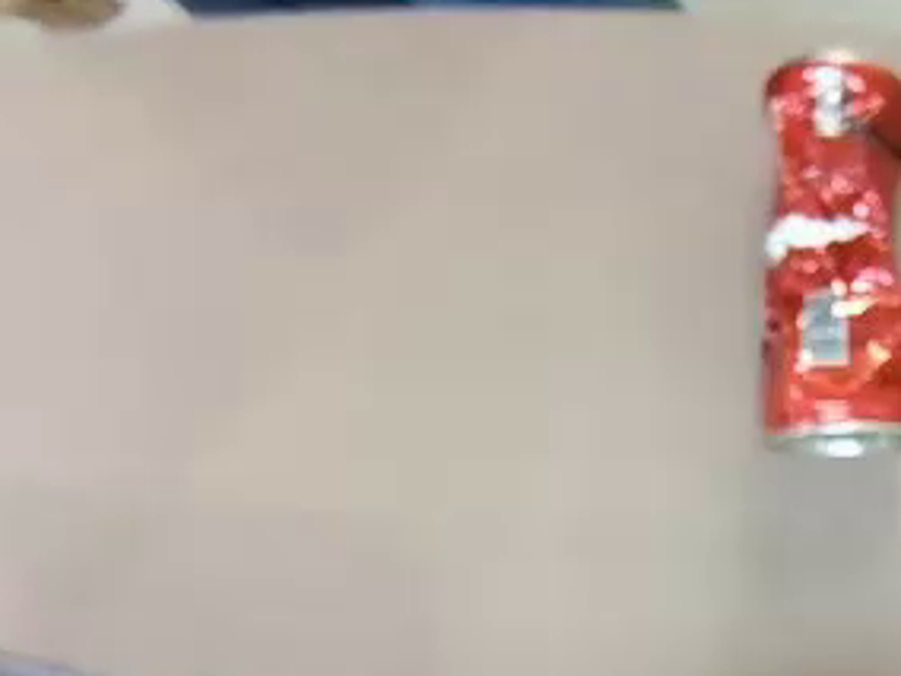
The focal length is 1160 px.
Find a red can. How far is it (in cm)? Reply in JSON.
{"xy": [845, 290], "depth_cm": 34.9}
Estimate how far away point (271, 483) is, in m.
0.44
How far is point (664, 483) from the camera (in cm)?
40.4
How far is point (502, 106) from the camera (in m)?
0.43
